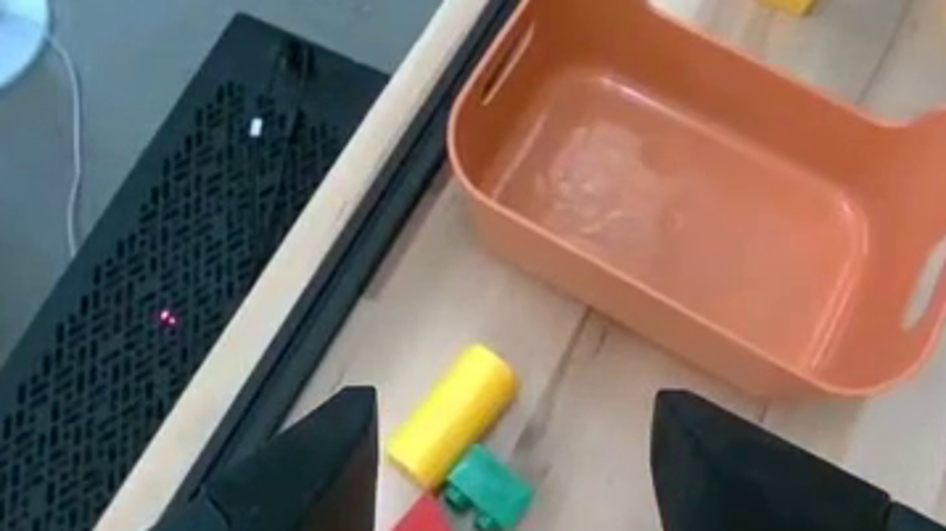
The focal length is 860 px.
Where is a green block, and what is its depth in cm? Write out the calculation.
Location: (487, 490)
Opposite edges: (454, 465), (516, 519)
Size in pixels = sqrt((516 - 454)**2 + (519 - 465)**2) = 82 px
Real size ~ 3.3 cm
Depth = focal length * real size / size in pixels = 860 * 3.3 / 82 = 34.6 cm
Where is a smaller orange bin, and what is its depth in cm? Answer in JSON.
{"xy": [757, 220], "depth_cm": 41.8}
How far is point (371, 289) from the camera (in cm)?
40.5
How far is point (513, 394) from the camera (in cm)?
37.2
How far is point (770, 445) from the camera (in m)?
0.084
